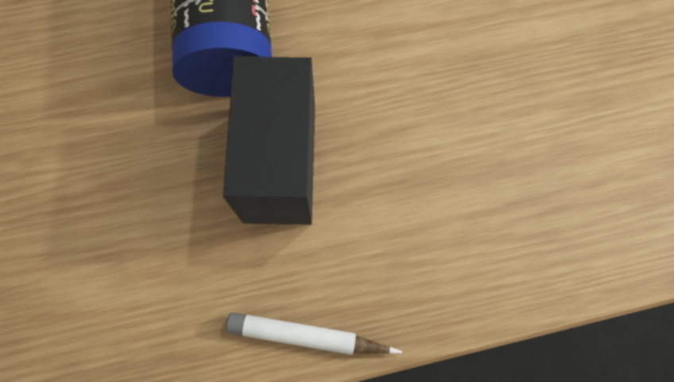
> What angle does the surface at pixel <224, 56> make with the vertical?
0°.
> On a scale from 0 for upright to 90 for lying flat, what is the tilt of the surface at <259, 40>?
34°.
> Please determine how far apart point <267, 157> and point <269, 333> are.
4 in.
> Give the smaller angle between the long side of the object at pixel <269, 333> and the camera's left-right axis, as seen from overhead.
9°.
